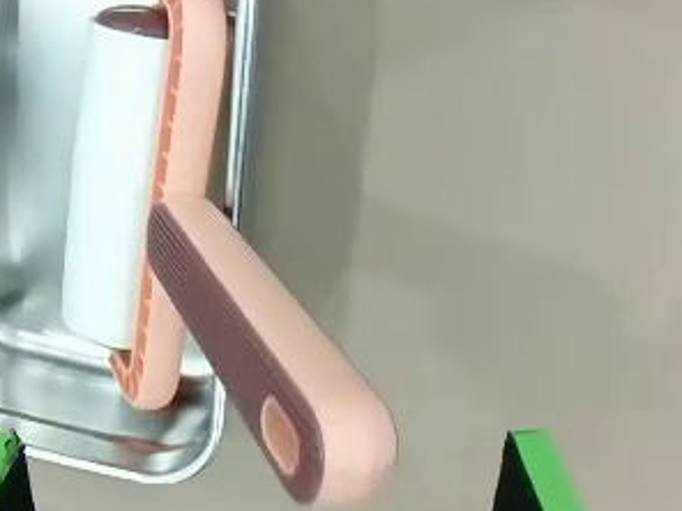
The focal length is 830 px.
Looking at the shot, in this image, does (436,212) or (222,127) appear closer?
(222,127)

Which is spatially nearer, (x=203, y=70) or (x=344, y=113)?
(x=203, y=70)

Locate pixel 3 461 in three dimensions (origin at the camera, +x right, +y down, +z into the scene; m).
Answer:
(-0.055, 0.034, 0.127)

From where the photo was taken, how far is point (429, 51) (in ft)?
0.839

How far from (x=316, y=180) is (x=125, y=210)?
0.067 m

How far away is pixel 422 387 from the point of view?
29.5 cm

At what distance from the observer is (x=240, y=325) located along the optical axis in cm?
16.9

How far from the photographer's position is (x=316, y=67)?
0.863 ft

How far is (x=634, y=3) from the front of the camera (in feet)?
0.788

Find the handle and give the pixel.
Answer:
[261, 376]

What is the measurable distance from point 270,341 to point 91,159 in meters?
0.109

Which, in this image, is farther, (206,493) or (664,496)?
(206,493)

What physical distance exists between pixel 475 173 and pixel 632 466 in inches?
4.96

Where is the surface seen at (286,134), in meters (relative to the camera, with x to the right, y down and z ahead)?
(-0.018, -0.040, 0.272)

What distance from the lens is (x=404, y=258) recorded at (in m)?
0.280

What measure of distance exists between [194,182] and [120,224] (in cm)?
3.3

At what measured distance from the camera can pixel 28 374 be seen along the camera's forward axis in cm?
29.8

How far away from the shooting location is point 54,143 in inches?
11.29
